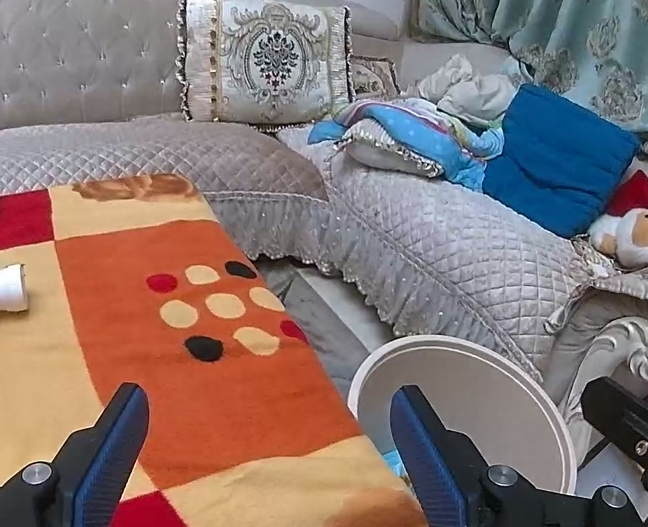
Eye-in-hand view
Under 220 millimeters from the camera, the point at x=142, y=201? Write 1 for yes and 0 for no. 0
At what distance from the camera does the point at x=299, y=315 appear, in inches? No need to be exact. Approximately 46 inches.
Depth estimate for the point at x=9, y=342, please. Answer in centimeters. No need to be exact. Roughly 25 centimeters from the viewpoint.
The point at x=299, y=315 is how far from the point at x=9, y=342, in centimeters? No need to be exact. About 93 centimeters apart.
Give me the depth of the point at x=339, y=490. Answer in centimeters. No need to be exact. 21 centimeters from the camera.
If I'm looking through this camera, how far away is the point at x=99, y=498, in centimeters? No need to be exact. The point at x=99, y=498 sits about 7 centimeters away.
